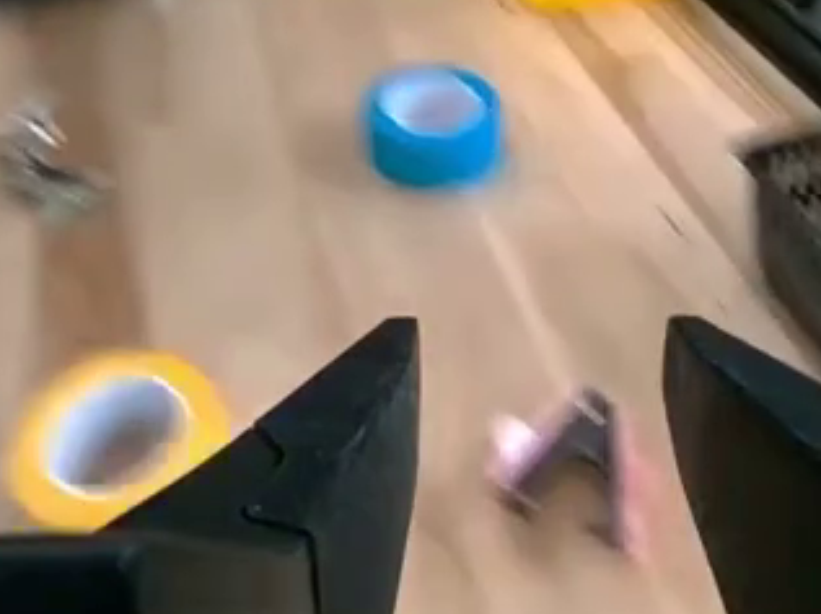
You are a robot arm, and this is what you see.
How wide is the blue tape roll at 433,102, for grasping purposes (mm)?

58 millimetres

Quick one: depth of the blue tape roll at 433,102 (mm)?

386 millimetres

